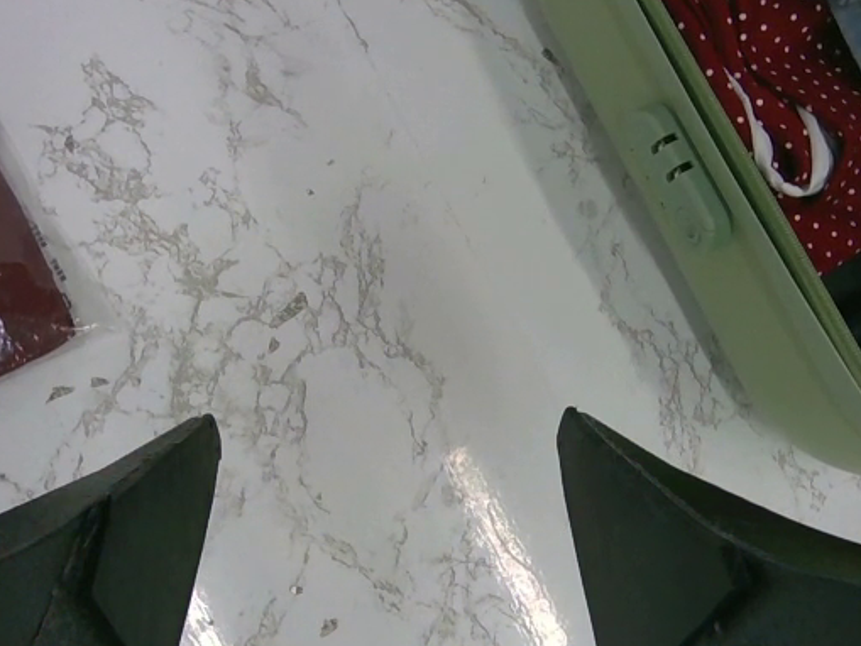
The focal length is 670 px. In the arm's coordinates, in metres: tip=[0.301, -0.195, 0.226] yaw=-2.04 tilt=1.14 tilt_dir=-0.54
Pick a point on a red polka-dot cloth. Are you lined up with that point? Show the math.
Red polka-dot cloth: pixel (746, 4)
Going straight down, the gripper lands at: (332, 479)
Error right in the image ≈ 0.197 m
Error up in the image ≈ 0.228 m
Image right, in the arm's axes = (cos(yaw), sin(yaw)) = (cos(-2.04), sin(-2.04)) = (-0.452, -0.892)
Image up, in the arm's axes = (-sin(yaw), cos(yaw)) = (0.892, -0.452)
Move = error right × image right + error up × image up = 0.197 × (-0.452, -0.892) + 0.228 × (0.892, -0.452) = (0.114, -0.279) m
Target = tip + move = (0.301, -0.195) + (0.114, -0.279) = (0.415, -0.474) m
Length of the move = √(0.114² + (-0.279)²) = 0.301 m
Lined up (within 0.02 m)? 0.301 ≥ 0.02, so no
